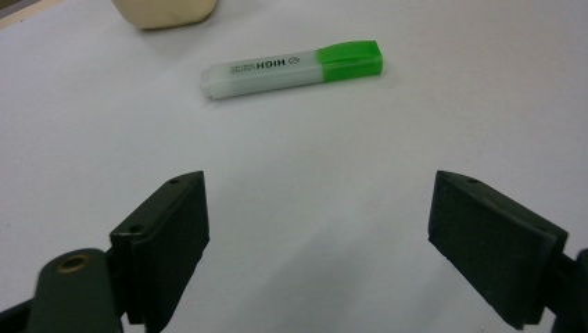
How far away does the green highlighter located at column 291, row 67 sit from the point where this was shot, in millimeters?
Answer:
roughly 207 mm
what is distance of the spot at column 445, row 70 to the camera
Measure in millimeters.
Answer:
roughly 212 mm
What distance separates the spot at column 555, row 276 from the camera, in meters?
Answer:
roughly 0.063 m
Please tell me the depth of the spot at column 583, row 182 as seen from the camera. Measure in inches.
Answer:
roughly 6.1 in
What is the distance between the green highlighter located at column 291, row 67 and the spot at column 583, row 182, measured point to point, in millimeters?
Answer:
roughly 177 mm
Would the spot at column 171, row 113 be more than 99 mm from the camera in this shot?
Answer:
yes
